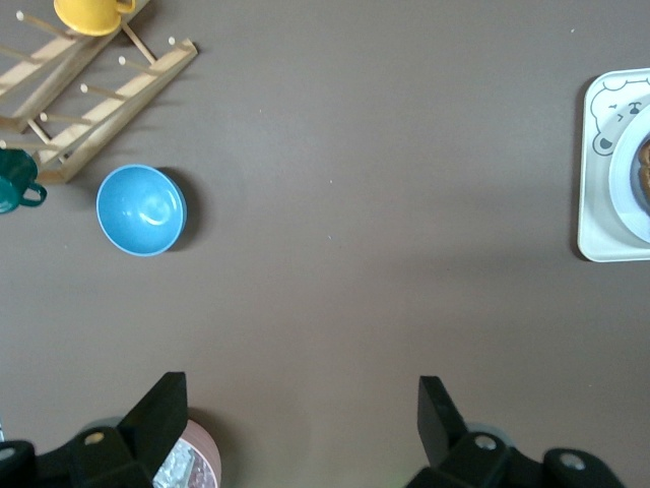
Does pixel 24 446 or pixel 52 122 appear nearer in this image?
pixel 24 446

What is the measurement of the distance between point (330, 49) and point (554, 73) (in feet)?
1.043

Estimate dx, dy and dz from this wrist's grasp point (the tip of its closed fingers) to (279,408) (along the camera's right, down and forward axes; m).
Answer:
(-0.074, 0.214, 0.516)

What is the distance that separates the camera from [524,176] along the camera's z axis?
57.8cm

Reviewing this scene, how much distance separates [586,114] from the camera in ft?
1.810

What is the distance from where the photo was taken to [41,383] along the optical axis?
711 mm

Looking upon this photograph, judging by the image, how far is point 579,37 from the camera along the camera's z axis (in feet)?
1.766

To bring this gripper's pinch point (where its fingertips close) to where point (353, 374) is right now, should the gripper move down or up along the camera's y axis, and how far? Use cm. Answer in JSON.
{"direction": "down", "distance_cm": 14.8}

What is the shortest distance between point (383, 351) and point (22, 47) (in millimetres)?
738

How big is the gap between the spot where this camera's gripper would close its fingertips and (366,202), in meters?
0.464

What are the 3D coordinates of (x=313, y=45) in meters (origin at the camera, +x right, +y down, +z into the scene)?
(-0.022, -0.295, 0.569)

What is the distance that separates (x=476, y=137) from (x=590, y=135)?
0.521ft

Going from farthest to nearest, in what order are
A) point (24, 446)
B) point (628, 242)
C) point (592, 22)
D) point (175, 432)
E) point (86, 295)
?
point (86, 295) > point (628, 242) > point (592, 22) > point (175, 432) > point (24, 446)

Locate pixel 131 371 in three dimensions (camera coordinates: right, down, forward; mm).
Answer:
(-347, 217, 691)

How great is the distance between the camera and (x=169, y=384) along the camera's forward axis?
136mm

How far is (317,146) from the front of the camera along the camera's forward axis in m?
0.595

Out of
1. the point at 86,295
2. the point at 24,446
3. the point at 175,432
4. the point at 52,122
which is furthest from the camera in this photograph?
the point at 86,295

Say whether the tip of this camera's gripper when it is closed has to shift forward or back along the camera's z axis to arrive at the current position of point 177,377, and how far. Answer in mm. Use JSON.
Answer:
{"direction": "back", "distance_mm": 22}

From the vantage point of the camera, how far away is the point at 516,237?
59.5 centimetres

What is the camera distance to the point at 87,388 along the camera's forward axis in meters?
0.704

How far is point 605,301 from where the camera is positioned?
60.2 cm

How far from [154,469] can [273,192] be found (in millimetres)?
515

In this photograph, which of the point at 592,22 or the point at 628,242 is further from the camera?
the point at 628,242

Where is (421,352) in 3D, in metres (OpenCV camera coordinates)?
(0.153, 0.169, 0.640)

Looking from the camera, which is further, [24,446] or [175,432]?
[175,432]

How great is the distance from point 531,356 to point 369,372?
0.858 feet

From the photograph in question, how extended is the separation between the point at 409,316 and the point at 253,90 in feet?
1.390
